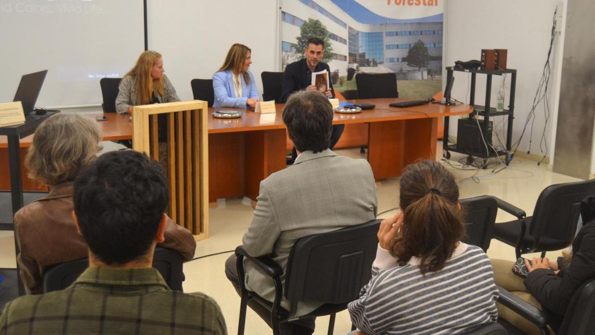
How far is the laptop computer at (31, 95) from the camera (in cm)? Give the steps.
Opposite edges: (44, 70), (26, 116)
True size ≈ 25.7 cm
Size in the image = √((44 - 26)² + (116 - 70)²) = 49 px
Focal length ≈ 580 px
Depth = focal length × true size / size in the image = 580 × 25.7 / 49 = 304.2 cm
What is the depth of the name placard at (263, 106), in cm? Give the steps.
Opposite edges: (254, 108), (275, 106)
True size ≈ 17.1 cm
Size in the image = √((275 - 254)² + (108 - 106)²) = 21 px
Depth = focal length × true size / size in the image = 580 × 17.1 / 21 = 472.3 cm
